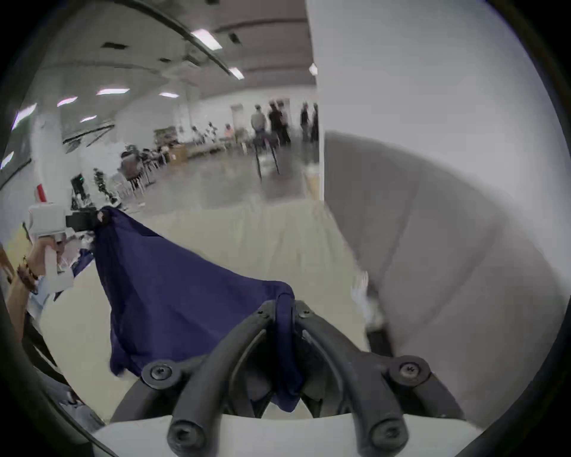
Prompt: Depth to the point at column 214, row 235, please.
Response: 78.4 cm

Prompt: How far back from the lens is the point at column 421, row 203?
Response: 22.0 cm

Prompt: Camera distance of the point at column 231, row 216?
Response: 94.2 cm

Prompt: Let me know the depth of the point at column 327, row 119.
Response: 76.7 cm

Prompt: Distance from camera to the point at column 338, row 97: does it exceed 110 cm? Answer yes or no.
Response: no

